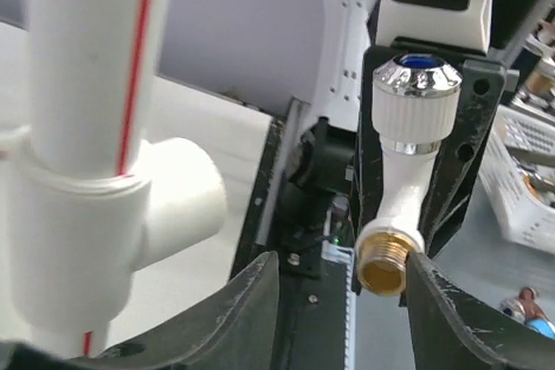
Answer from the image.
Can I get the width of the ribbed knob at (417, 86)? Answer in a sentence.
To fit around the ribbed knob at (417, 86), the fingers should spread 0.036 metres.

Given the ribbed knob at (417, 86) and the white basket, return the one closer to the camera. Answer in a sentence.
Comparing the ribbed knob at (417, 86) with the white basket, the nearer to the camera is the ribbed knob.

The white basket at (527, 216) from the ribbed knob at (417, 86), distance? Answer in a sentence.
The Euclidean distance from the white basket at (527, 216) to the ribbed knob at (417, 86) measures 0.588 metres.

